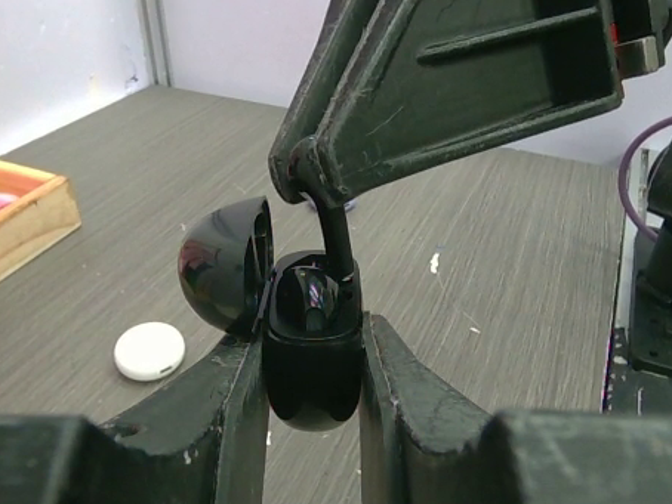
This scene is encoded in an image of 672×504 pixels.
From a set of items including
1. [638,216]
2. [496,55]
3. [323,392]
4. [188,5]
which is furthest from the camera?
[188,5]

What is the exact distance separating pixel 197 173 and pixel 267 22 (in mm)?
302

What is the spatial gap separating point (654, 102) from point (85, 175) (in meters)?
0.68

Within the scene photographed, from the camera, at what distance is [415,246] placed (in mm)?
550

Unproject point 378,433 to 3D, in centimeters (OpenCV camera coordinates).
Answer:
(0.7, 2.8, 9.0)

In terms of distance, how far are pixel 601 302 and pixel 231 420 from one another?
18.41 inches

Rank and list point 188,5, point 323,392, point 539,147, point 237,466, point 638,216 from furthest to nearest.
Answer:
point 188,5
point 539,147
point 638,216
point 323,392
point 237,466

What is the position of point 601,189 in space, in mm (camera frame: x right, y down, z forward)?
(293, -68, 647)

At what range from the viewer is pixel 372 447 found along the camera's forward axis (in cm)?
9.8

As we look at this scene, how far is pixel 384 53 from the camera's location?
121 mm

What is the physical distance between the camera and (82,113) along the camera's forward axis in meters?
0.83

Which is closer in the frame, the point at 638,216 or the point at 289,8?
the point at 638,216

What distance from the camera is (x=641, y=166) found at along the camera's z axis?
0.69 meters

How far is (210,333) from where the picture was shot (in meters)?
0.45

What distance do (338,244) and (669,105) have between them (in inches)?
28.18

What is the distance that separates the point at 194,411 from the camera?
8.1 cm

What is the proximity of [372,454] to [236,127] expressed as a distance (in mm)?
725

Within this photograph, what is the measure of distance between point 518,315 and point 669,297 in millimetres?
118

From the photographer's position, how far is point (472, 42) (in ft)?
0.43

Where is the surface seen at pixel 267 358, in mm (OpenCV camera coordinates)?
(-14, 21, 114)

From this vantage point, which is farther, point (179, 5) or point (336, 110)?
point (179, 5)

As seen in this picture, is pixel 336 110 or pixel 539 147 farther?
pixel 539 147

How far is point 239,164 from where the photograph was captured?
69.0cm
